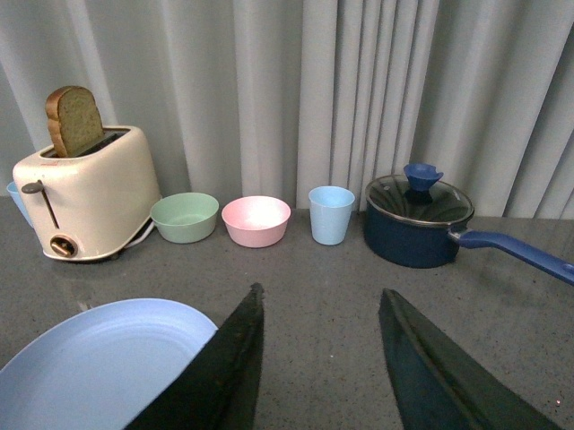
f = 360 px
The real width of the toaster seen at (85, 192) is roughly 22 centimeters.
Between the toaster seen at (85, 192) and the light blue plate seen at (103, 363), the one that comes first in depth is the light blue plate.
